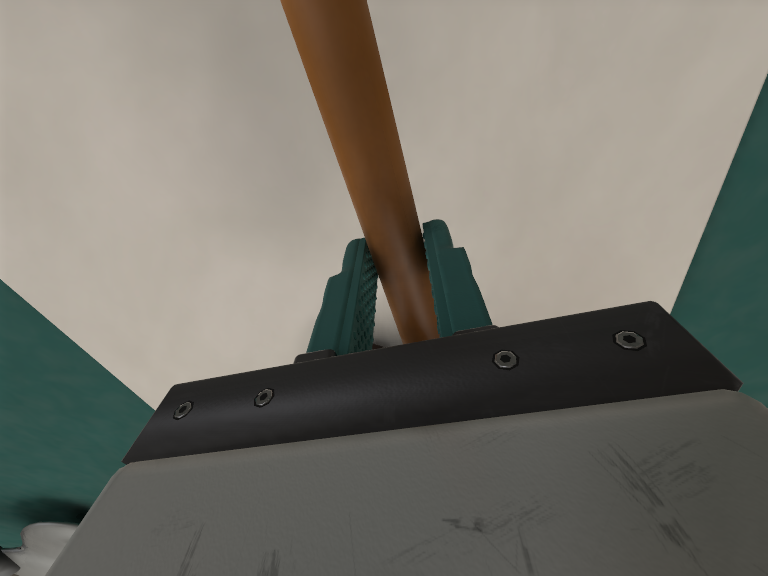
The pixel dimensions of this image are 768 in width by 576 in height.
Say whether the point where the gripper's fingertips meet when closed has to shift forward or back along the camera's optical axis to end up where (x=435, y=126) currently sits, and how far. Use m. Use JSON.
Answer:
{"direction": "forward", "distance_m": 0.082}

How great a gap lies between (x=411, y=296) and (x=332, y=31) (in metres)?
0.100

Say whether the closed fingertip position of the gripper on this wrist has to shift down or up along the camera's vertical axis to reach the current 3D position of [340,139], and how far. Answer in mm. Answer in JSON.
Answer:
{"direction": "up", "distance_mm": 32}

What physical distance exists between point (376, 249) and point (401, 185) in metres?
0.029

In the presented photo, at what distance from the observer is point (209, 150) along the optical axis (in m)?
0.248

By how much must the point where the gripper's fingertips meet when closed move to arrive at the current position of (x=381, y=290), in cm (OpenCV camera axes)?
(-1.0, 2.2, 17.6)

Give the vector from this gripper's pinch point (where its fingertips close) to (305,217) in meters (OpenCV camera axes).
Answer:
(-0.078, -0.044, 0.129)

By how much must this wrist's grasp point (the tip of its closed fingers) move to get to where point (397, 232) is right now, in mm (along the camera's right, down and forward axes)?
(-2, -3, -24)

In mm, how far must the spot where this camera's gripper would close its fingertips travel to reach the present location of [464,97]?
145

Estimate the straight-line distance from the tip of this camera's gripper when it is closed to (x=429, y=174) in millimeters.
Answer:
130

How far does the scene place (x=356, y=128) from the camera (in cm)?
10.5

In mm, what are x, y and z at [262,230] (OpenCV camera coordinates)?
(-113, -54, 289)

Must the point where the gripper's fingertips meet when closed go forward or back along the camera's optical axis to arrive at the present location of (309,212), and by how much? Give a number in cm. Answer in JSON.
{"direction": "forward", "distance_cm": 12.6}

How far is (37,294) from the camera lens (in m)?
0.345

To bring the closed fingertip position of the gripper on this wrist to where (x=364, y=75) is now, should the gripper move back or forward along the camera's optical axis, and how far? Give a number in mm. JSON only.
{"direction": "back", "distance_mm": 54}

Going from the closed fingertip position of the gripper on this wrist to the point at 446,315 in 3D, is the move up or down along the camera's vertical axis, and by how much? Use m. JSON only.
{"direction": "down", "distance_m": 0.028}

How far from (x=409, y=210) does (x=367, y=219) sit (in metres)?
0.018

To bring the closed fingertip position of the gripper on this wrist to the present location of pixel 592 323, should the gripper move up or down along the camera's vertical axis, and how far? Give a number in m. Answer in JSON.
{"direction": "down", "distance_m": 0.027}

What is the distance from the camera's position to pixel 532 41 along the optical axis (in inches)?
7.95

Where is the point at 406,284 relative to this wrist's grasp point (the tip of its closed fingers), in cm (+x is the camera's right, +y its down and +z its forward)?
(0.3, 1.8, -0.9)
